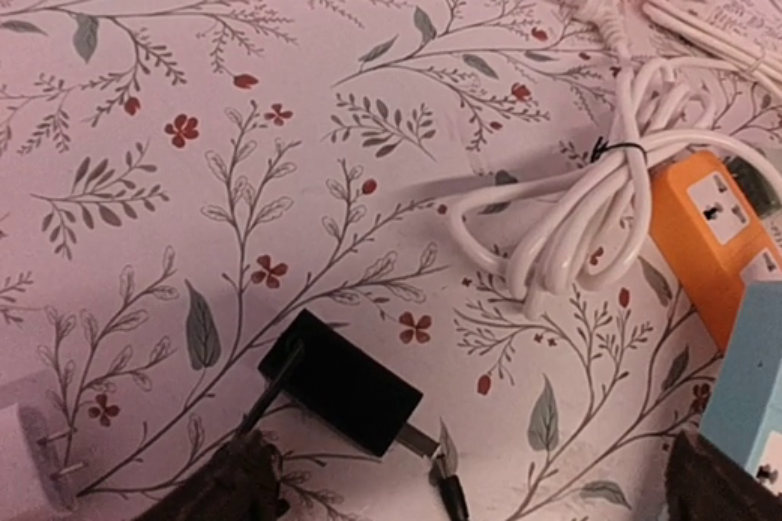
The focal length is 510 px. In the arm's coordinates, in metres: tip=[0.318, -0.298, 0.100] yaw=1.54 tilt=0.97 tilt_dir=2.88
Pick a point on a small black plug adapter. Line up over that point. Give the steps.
Small black plug adapter: at (347, 395)
Spot straight below the gripper: (389, 461)
Offset right in the image ≈ -0.018 m
Offset up in the image ≈ 0.023 m
Image right, in the arm's axes = (cos(yaw), sin(yaw)) = (cos(1.54), sin(1.54)) = (0.031, 1.000)
Image up, in the arm's axes = (-sin(yaw), cos(yaw)) = (-1.000, 0.031)
Move = offset right × image right + offset up × image up = -0.018 × (0.031, 1.000) + 0.023 × (-1.000, 0.031) = (-0.024, -0.017) m
Goal = tip + move = (0.318, -0.298) + (-0.024, -0.017) = (0.294, -0.315) m
Distance to move = √((-0.024)² + (-0.017)²) = 0.029 m
Lined up before the move (within 0.02 m)? 0.029 ≥ 0.02, so no
